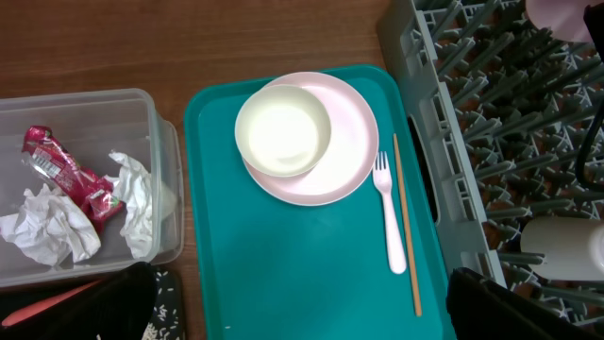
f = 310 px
Which is farther away in this picture, the teal tray at (282, 274) or pixel (588, 58)? Pixel (588, 58)
Let me know the depth of the plate at (344, 161). Report lengths in cm. About 41.9 centimeters
From where this photo was taken, how far away is the fork at (389, 212), in cm? About 40.2 centimeters
depth of pixel (513, 243)
Report lengths in cm. About 39.4 centimeters
Between the teal tray at (282, 274) and the plate at (344, 161), what's the distance, in cm? About 16.8 centimeters
Give the 3D distance separating the fork at (389, 212) and the wooden stick at (406, 227). Report lengths in cm. About 3.1 centimeters
the depth at the wooden stick at (406, 227), in cm? About 40.5 centimeters
